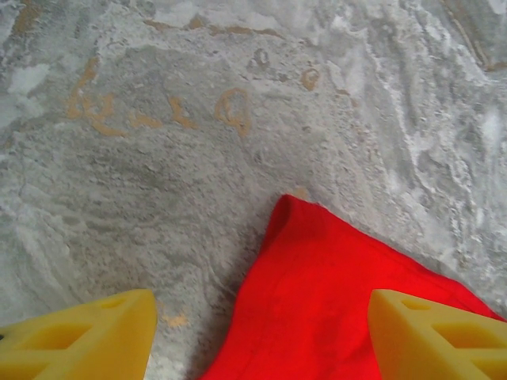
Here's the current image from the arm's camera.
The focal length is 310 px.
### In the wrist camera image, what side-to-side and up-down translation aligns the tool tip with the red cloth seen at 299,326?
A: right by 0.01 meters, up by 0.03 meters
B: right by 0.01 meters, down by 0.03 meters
B

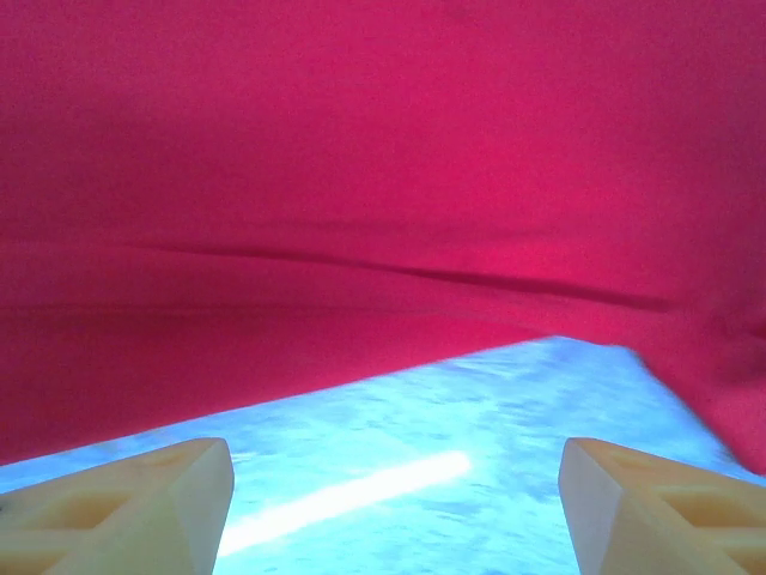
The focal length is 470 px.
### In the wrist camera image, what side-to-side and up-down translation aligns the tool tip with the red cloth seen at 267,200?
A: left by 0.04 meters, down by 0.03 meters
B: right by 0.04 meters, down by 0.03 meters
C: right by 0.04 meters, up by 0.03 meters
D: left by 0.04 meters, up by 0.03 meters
D

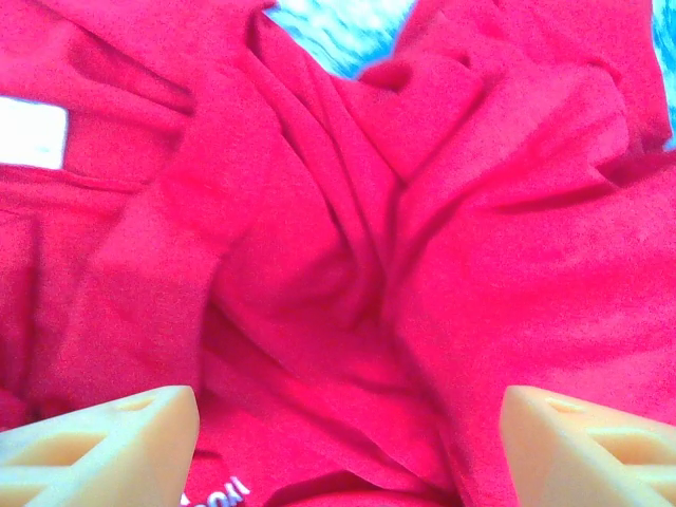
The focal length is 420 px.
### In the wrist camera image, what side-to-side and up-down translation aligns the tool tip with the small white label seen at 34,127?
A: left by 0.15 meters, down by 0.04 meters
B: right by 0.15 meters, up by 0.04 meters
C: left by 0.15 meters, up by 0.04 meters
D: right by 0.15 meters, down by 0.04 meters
C

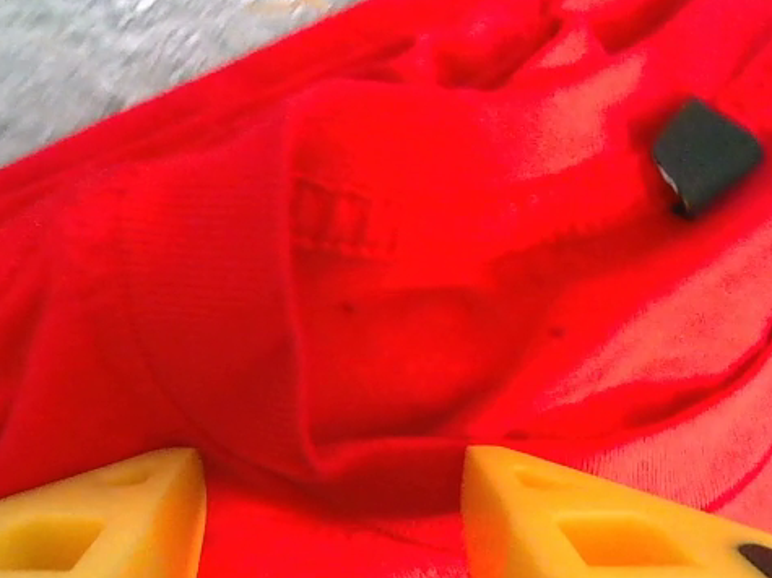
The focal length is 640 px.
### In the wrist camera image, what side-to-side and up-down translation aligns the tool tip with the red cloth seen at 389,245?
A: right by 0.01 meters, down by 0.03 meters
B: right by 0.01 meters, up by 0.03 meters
B

